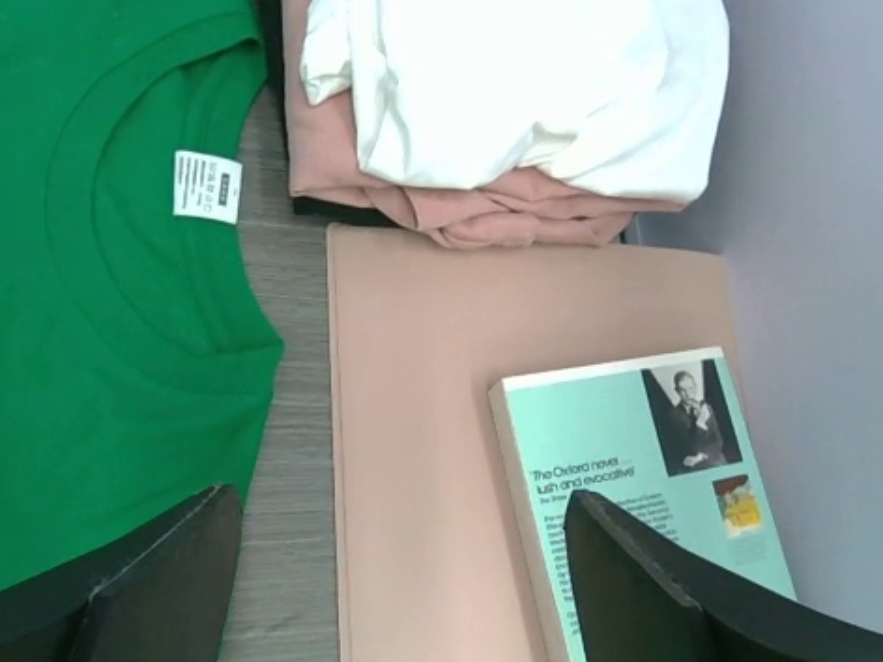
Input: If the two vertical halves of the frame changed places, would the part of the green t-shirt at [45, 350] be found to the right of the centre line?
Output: yes
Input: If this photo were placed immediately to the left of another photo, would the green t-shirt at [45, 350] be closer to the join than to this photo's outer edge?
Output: no
